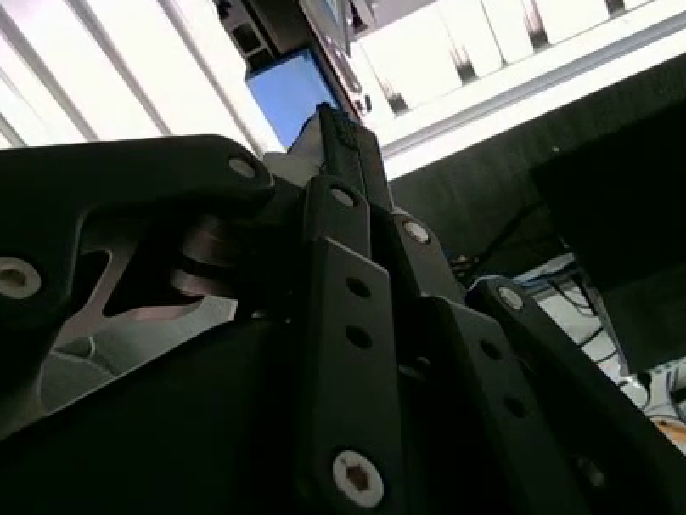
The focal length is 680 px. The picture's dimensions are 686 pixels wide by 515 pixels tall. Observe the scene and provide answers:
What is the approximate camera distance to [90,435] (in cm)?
6.6

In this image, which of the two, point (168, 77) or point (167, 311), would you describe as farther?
point (168, 77)

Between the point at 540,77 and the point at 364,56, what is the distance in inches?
3.83

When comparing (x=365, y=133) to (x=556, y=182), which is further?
(x=556, y=182)

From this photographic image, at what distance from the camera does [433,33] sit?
13.39 inches

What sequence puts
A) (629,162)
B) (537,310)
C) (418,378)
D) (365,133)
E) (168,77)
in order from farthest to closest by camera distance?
(629,162), (168,77), (365,133), (537,310), (418,378)

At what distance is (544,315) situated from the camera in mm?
124

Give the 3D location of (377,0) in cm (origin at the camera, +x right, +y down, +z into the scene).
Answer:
(1.7, -12.5, 32.1)

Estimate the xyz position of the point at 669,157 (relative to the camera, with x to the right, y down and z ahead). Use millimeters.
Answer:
(571, -177, 1207)

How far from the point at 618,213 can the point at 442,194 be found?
0.348 m

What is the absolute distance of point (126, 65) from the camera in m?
0.341

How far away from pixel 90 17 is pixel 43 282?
0.292m

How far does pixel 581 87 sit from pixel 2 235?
34.5cm

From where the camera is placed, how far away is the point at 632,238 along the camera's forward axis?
44.44 inches

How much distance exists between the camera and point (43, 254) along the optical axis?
3.09 inches

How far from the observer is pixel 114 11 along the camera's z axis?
0.322 meters

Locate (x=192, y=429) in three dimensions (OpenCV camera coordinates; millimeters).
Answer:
(-16, 18, 73)

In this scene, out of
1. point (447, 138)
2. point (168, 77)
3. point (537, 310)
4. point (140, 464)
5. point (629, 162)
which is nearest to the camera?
point (140, 464)

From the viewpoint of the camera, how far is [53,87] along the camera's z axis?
1.132 ft

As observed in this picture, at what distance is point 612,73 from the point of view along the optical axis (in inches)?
14.21

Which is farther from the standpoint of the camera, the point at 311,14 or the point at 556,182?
the point at 556,182

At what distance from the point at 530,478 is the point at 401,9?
0.938 ft

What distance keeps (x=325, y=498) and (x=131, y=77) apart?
323 mm
